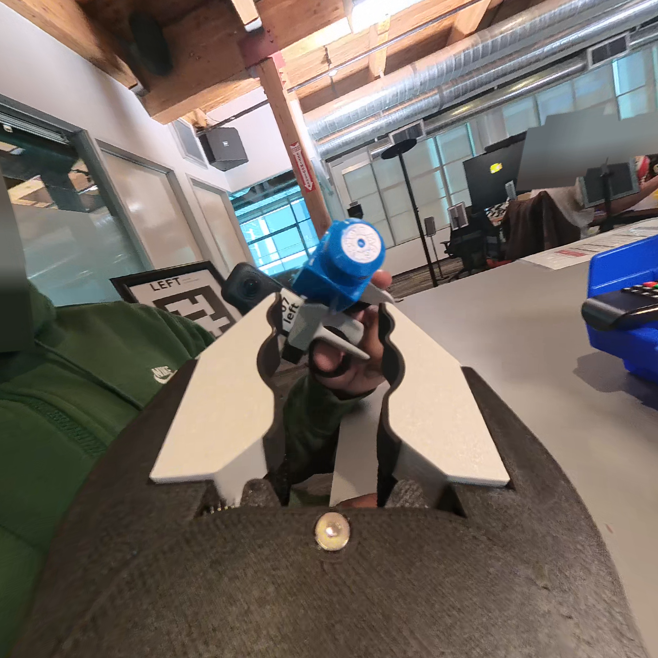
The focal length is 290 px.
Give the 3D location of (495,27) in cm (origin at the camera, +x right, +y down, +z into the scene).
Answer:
(211.4, -380.2, 367.9)

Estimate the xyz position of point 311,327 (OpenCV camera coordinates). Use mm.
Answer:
(-10, -1, 174)

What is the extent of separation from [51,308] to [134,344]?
76 mm

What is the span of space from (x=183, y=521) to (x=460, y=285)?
0.78 m

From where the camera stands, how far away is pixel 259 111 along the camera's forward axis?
3.98 m

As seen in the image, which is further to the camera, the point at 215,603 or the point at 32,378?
the point at 32,378

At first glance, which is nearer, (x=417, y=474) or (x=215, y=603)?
(x=215, y=603)

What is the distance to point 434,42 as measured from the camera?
4147 mm

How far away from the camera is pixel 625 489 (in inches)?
6.31

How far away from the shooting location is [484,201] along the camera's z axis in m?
4.85

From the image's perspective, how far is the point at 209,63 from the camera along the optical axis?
2707mm

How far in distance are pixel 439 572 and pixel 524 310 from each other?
0.49m

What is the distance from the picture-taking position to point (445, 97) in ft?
14.65

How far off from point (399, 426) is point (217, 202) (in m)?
4.48

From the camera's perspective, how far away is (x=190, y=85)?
9.111 ft

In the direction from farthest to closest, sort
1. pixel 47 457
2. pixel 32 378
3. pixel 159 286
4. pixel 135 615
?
pixel 159 286 → pixel 32 378 → pixel 47 457 → pixel 135 615

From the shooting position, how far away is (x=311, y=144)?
4263 mm

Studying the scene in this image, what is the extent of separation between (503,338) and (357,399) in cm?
21.3

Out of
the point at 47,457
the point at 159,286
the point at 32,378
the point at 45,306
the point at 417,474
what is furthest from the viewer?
the point at 159,286

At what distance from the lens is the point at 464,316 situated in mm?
511

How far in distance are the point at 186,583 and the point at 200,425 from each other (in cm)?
3.3

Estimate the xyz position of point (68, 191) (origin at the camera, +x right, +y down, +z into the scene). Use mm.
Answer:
(-1682, -889, 1932)

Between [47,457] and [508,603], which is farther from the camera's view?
[47,457]
